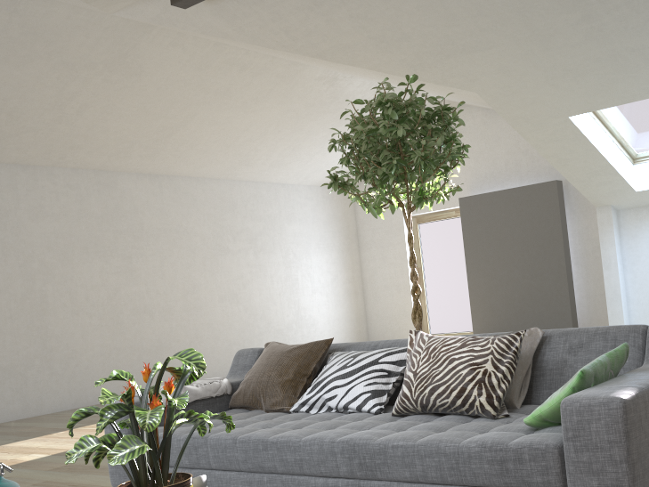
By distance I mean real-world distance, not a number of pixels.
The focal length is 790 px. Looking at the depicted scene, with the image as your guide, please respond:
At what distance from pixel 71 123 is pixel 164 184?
194 centimetres

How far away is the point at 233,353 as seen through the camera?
437 inches

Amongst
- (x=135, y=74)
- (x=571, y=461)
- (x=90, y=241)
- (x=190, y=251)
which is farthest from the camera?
(x=190, y=251)

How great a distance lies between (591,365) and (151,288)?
841 centimetres

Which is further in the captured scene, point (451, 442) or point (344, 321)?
point (344, 321)

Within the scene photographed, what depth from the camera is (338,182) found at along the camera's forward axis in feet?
13.7

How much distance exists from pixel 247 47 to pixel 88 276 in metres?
3.38

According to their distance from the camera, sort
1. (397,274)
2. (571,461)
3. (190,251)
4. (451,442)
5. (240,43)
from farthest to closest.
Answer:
(397,274) → (190,251) → (240,43) → (451,442) → (571,461)

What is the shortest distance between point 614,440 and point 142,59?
709cm

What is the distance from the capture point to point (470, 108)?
11.9m

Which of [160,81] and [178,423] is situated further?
[160,81]

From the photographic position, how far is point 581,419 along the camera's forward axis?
219 centimetres

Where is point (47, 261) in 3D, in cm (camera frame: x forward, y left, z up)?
(931, 308, -21)

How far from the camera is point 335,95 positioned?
407 inches

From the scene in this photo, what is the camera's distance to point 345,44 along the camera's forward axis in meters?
7.28

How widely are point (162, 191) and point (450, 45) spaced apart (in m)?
4.92

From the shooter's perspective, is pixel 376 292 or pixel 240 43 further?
pixel 376 292

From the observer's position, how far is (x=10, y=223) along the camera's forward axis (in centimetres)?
906

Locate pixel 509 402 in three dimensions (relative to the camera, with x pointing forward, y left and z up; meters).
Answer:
(2.96, -0.71, -0.61)

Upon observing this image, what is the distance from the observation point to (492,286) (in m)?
11.3

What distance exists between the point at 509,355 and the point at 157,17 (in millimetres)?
5577

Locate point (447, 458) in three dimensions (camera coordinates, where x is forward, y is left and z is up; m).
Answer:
(2.50, -0.40, -0.70)

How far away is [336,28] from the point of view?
23.2 feet
